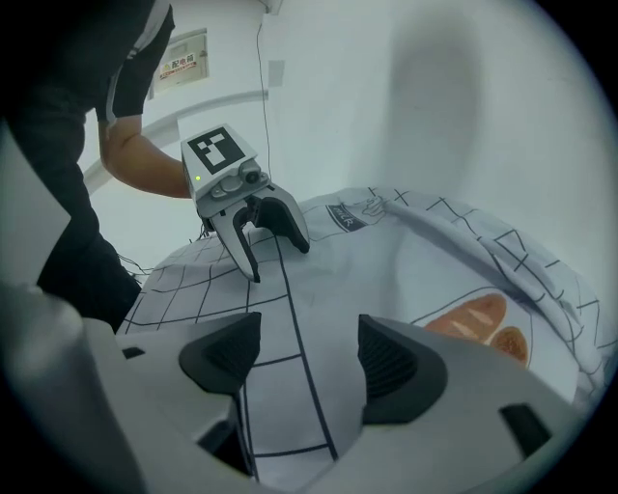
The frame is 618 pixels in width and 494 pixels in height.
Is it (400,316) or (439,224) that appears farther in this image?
(439,224)

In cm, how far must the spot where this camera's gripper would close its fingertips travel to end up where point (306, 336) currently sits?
2.6

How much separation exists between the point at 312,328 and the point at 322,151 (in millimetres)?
676

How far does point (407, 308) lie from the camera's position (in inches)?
4.41

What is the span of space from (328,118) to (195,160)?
1.860 feet

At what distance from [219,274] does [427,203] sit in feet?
1.33

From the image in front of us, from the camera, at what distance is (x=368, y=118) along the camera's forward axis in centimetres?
32.3

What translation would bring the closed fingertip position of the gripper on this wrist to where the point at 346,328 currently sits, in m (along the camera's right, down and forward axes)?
(0.038, 0.018, 0.006)

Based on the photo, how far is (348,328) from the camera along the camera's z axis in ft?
0.37

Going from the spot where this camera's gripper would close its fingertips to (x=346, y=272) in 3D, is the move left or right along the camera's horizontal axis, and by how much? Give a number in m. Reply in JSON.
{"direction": "right", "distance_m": 0.050}

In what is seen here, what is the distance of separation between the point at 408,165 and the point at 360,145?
184 mm

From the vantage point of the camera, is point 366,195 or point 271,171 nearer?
point 366,195

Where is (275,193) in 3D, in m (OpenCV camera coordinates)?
(-0.049, -0.075, 0.202)

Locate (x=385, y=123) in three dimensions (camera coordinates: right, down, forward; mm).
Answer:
(196, -312, 286)

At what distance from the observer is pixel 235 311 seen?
145 mm

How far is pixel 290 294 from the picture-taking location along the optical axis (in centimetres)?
15.6

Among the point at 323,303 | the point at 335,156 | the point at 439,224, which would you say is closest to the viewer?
the point at 323,303

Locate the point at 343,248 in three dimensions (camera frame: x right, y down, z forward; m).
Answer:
(0.048, 0.005, 0.204)

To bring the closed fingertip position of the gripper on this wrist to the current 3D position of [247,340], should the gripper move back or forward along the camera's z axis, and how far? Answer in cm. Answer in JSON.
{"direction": "back", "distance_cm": 3.6}

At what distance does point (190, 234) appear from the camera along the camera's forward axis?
3.504 ft

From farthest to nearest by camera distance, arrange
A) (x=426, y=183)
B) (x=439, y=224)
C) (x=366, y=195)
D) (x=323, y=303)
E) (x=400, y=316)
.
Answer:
(x=366, y=195) > (x=426, y=183) > (x=439, y=224) > (x=323, y=303) > (x=400, y=316)

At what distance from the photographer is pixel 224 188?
154 millimetres

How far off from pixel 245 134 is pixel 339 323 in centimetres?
123.3

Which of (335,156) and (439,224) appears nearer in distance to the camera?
(439,224)

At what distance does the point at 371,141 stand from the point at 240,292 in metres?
0.48

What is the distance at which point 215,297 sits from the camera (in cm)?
16.3

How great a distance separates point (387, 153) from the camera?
0.32 metres
